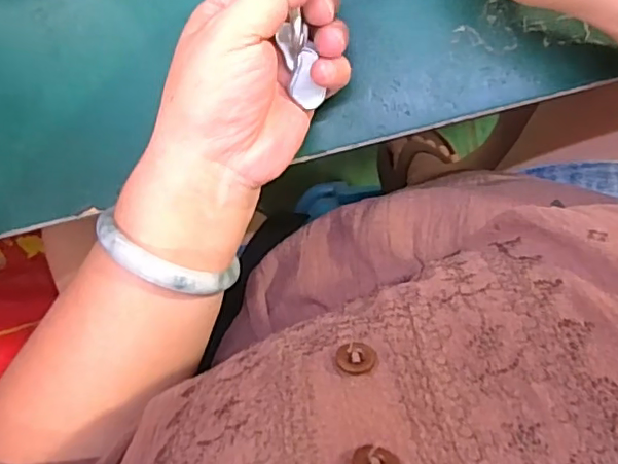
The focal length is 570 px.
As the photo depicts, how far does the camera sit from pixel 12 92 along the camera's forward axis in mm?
317

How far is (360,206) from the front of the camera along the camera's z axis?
0.315 meters

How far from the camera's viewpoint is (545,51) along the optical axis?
0.927ft

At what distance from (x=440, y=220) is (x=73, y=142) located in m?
0.203

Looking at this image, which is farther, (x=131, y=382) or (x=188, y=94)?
(x=131, y=382)

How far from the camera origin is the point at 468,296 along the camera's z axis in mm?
197

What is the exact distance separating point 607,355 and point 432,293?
0.057 metres

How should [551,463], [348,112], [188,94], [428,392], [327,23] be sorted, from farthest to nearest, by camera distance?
[348,112] > [327,23] > [188,94] > [428,392] > [551,463]

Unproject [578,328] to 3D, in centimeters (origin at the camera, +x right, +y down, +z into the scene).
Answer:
(7.8, 2.7, 17.1)

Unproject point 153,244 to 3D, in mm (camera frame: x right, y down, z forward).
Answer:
(-66, 4, 246)

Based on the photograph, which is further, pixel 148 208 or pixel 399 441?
pixel 148 208

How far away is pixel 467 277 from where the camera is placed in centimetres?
20.6

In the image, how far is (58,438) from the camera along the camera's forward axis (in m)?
0.258

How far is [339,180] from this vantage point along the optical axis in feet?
3.283

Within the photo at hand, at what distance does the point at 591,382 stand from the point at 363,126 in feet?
0.565

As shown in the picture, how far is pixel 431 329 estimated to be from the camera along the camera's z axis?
0.633 ft

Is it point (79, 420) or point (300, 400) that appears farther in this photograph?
point (79, 420)

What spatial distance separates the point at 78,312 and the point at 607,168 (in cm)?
36.1

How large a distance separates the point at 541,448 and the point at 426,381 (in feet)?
0.116

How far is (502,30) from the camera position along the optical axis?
0.928ft

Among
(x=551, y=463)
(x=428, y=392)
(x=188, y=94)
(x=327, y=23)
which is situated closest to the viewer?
(x=551, y=463)

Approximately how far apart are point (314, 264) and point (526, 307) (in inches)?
5.24

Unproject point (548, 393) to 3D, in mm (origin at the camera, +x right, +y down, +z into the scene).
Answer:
(66, 43, 165)
